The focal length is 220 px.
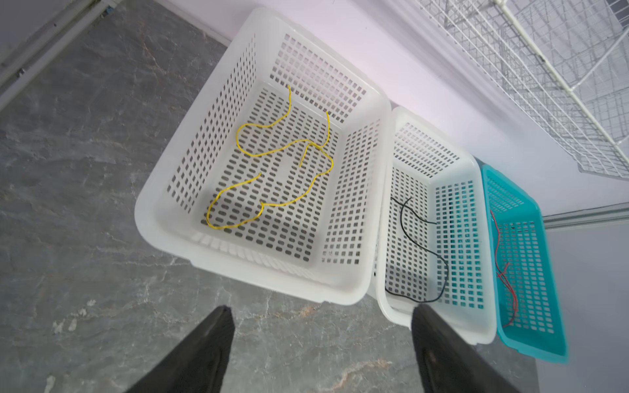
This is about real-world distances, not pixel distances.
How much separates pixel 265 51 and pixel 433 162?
412mm

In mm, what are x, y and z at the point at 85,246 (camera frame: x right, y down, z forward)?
(-263, 56, 249)

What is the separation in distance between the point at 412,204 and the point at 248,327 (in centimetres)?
40.1

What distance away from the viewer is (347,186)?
385mm

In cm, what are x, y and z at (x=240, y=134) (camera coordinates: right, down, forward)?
(-12.7, -9.0, 36.2)

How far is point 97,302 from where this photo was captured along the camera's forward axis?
0.241 m

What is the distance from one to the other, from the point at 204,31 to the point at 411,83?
38.9 cm

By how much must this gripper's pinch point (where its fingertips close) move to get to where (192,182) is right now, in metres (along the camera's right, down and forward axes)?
(-0.153, -0.064, 0.175)

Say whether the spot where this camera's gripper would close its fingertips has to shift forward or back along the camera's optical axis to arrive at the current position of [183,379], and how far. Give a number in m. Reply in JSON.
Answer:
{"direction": "back", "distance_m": 0.031}

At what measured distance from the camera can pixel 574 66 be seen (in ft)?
1.120

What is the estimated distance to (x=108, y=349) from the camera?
0.236 meters

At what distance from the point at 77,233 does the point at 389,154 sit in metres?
0.418

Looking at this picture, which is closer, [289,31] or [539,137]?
[289,31]

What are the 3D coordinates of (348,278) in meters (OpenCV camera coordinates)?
(0.039, 0.105, 0.293)

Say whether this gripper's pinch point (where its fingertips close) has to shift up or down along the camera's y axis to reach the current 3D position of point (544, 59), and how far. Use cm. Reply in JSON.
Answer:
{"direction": "up", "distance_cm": 16.0}

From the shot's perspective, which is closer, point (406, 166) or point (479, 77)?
point (479, 77)

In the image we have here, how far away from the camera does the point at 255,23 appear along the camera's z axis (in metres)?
0.314

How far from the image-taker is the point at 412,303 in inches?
16.49

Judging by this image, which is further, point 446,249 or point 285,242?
point 446,249

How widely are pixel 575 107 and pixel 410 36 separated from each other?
9.34 inches

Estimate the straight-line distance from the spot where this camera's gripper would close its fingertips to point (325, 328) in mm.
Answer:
293

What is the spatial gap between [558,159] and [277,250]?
2.140ft

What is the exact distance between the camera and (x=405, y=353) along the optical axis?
402 millimetres

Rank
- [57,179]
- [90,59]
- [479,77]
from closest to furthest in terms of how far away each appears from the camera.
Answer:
[57,179] < [90,59] < [479,77]

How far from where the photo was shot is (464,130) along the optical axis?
0.494 meters

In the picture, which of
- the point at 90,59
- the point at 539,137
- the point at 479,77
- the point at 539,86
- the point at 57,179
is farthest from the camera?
the point at 539,137

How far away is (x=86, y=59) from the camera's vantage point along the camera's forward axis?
297mm
